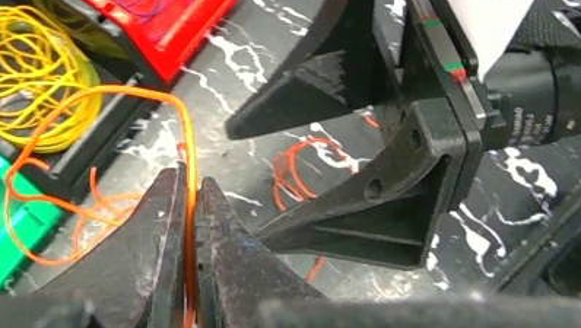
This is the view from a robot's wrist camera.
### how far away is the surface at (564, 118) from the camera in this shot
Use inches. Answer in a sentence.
I'd estimate 11 inches.

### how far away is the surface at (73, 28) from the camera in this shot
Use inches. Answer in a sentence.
I'd estimate 18 inches.

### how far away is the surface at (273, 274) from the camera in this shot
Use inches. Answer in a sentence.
I'd estimate 3 inches.

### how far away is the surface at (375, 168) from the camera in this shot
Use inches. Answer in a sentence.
I'd estimate 10 inches.

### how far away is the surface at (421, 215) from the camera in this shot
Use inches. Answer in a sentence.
I'd estimate 11 inches.

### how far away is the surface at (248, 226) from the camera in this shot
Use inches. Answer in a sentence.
I'd estimate 19 inches.

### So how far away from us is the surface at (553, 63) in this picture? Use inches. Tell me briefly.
Looks like 10 inches.

